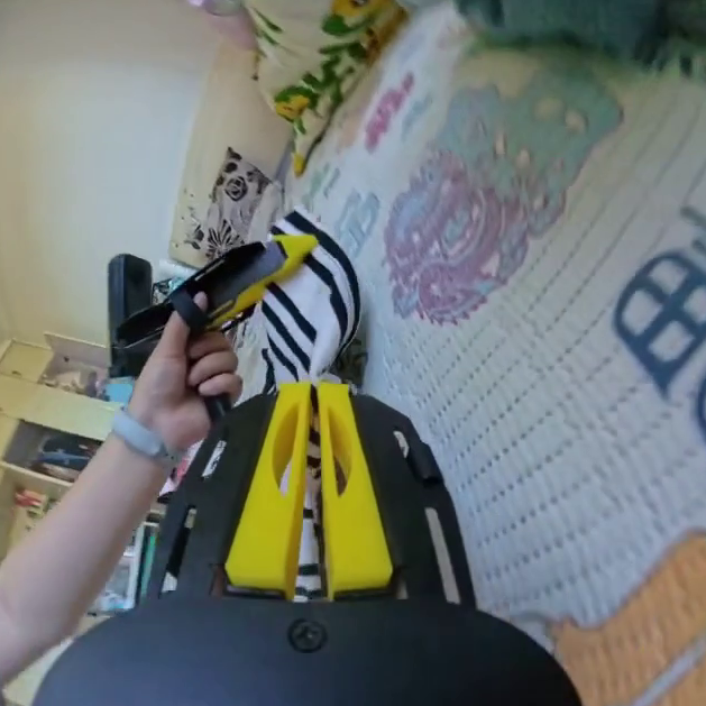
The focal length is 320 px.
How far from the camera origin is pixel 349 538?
0.062 meters

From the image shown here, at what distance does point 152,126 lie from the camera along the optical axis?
4.478 feet

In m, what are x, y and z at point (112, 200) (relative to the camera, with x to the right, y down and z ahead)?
(-1.510, -1.057, 1.588)

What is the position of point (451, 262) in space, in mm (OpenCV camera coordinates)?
(56, -52, 176)

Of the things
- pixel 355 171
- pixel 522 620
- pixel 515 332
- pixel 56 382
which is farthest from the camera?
pixel 56 382

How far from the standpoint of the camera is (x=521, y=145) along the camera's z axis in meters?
0.143

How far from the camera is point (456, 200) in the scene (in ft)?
0.611

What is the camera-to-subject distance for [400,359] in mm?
194

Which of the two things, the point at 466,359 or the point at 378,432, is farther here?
the point at 466,359

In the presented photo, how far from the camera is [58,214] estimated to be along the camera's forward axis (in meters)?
1.523

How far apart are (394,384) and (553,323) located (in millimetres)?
102

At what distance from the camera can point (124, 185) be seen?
5.085ft

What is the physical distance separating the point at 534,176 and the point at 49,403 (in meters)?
3.306

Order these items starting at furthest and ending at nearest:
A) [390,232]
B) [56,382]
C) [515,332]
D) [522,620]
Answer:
[56,382] → [390,232] → [515,332] → [522,620]

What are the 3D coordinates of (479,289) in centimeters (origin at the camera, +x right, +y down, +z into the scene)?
(6.2, -3.2, 15.1)

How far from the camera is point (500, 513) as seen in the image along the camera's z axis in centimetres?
10.4

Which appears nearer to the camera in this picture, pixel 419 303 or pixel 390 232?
pixel 419 303

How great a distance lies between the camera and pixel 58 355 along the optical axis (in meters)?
2.321

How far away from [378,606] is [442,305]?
15.3 centimetres

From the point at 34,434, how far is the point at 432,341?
3386 mm

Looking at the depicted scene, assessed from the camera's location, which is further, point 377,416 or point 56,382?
point 56,382

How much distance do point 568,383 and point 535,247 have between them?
0.203ft
